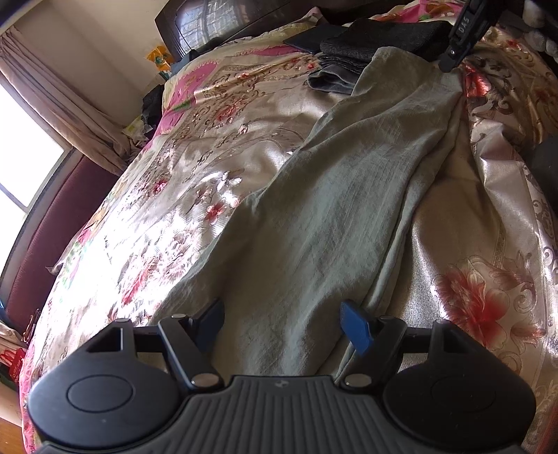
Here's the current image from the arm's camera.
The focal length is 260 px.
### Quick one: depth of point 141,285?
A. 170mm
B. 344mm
B

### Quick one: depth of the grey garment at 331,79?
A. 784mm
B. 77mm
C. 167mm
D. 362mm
D

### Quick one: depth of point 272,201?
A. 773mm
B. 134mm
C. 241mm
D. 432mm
C

